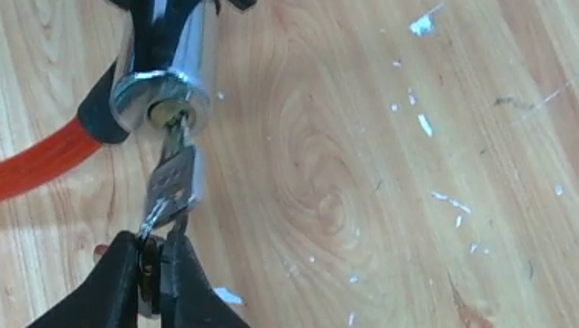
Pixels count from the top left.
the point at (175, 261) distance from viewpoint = 4.8 in
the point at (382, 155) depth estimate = 10.2 in
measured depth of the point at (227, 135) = 9.9 in
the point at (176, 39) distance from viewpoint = 6.2 in
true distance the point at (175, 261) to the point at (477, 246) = 6.3 in
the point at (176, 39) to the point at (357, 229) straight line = 4.7 in
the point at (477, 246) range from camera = 10.0 in
